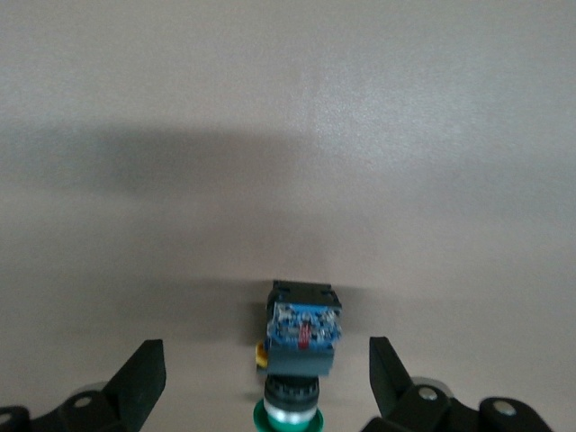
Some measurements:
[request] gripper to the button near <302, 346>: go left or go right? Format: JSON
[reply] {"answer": "right"}
